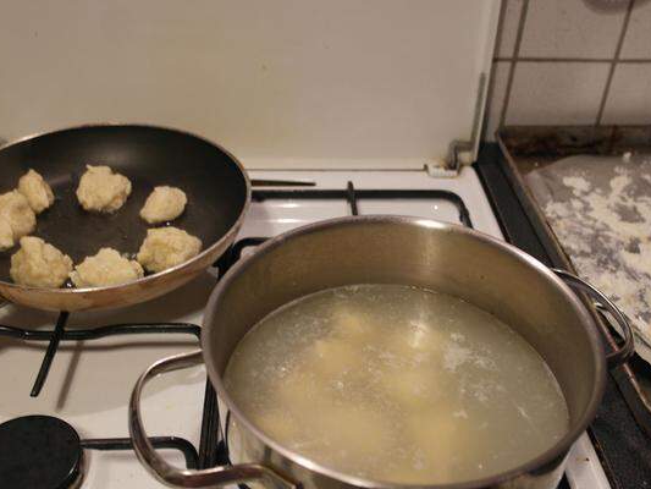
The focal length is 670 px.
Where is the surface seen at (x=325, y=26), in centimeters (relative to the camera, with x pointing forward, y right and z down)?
(87, 0, -29)

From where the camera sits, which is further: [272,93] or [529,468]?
[272,93]

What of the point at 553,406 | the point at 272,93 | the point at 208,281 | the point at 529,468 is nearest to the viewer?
the point at 529,468

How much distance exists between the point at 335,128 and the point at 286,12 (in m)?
0.18

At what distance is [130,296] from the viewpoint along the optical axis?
0.65 meters

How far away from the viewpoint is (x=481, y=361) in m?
0.64

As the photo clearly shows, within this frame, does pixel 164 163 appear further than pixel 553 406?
Yes

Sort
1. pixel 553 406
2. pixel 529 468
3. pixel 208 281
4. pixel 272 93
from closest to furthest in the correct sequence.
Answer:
pixel 529 468
pixel 553 406
pixel 208 281
pixel 272 93

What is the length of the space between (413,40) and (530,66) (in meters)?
0.18

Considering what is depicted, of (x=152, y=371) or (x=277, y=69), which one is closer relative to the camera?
(x=152, y=371)

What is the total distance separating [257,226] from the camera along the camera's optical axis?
86 cm

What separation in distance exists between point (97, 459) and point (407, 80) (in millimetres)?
621

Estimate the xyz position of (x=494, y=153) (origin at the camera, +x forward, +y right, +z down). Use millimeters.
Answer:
(1000, 252, -136)

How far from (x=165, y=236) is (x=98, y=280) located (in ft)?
0.28

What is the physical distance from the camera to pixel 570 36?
912mm

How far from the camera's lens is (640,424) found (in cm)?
61

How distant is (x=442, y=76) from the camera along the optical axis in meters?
0.92

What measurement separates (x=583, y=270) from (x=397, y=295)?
24 cm

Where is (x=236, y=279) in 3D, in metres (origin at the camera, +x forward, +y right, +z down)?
(0.58, -0.08, 0.03)

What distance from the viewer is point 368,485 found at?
40 cm

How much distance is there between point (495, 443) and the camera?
56 cm

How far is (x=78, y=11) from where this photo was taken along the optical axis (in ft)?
2.79

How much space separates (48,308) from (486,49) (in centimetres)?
63
